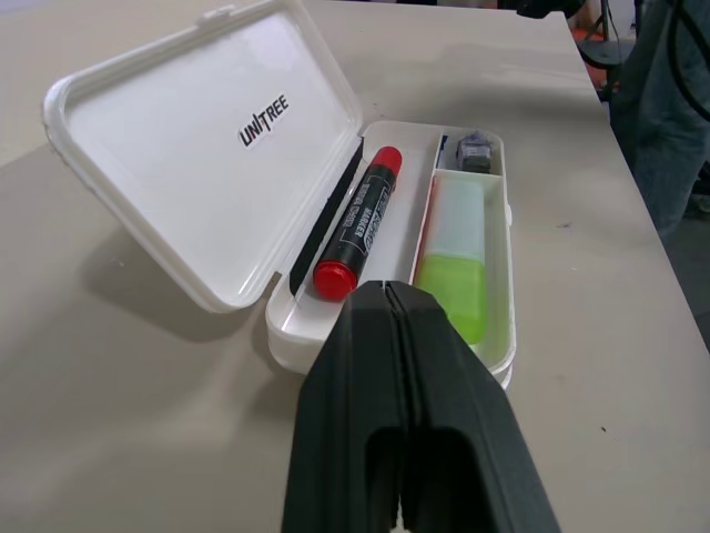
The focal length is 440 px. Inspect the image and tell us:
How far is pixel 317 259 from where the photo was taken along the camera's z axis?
21.9 cm

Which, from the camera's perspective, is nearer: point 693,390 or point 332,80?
point 693,390

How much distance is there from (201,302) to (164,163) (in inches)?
2.15

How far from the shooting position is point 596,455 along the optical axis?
0.488 feet

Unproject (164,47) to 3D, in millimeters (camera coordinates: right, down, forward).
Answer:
(-74, -86, 170)

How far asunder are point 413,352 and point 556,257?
0.186 metres

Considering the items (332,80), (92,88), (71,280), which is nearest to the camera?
(92,88)

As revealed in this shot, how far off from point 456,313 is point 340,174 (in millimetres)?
128

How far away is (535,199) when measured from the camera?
0.264m

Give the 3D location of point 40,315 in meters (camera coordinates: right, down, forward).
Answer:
(-0.139, 0.022, 0.192)

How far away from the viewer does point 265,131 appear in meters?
0.219

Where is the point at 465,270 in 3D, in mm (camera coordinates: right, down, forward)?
(47, 1, 186)

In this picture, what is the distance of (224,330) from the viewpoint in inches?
7.39

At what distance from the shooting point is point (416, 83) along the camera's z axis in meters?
0.407

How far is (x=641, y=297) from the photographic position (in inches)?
8.02

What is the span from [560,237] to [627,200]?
65 millimetres

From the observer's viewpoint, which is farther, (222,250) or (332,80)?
(332,80)

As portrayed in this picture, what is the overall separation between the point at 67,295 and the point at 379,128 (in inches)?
8.57

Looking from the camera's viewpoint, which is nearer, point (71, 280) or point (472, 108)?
point (71, 280)

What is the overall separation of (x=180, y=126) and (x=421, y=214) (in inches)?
5.36

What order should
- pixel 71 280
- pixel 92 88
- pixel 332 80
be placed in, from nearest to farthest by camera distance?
pixel 92 88, pixel 71 280, pixel 332 80

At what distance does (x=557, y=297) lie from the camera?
0.205 meters

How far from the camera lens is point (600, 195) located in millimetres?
268
